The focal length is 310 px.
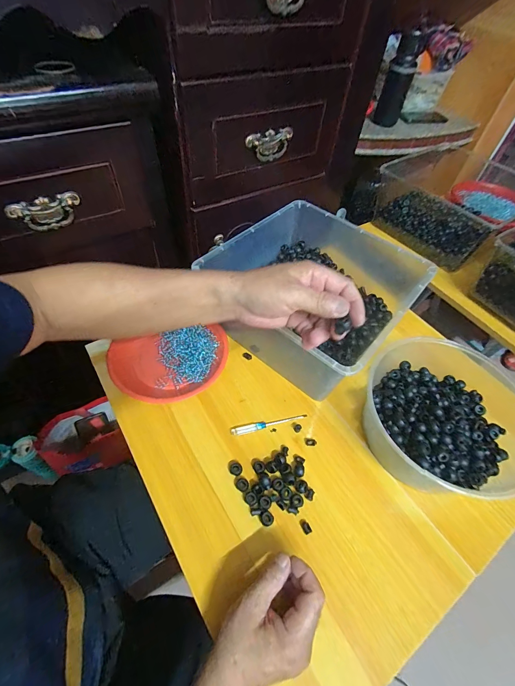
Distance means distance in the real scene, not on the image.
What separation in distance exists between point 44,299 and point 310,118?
50.9cm

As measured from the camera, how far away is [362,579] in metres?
0.40

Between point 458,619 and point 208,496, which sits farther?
point 458,619

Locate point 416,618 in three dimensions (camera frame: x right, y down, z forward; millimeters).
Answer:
(188, 326, 370)

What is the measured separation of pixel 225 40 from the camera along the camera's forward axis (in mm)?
400

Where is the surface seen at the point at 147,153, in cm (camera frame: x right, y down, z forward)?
(-16.5, -28.3, 46.6)

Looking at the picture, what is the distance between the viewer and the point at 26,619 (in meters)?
0.29

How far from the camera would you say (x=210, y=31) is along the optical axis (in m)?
0.39

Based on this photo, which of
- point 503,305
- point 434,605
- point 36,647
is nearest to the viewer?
point 36,647

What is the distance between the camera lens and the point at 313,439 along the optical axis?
48.5cm

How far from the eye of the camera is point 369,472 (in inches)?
18.53

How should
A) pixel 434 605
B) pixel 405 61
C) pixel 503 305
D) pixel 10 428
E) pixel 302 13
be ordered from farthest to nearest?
pixel 405 61, pixel 10 428, pixel 503 305, pixel 302 13, pixel 434 605

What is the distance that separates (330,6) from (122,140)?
1.125 ft

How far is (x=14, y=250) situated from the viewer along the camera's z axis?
46.4 cm

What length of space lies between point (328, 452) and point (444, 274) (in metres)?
0.58

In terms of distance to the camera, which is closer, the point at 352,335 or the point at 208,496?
the point at 208,496

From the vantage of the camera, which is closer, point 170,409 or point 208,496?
point 208,496

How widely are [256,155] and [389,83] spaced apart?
94.4cm

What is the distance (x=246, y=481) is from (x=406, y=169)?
1.59 meters

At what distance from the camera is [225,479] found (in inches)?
17.98

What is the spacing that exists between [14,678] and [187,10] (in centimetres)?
67.1

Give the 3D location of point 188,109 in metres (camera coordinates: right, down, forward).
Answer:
(-0.097, -0.330, 0.442)

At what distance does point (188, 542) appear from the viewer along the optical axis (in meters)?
0.41
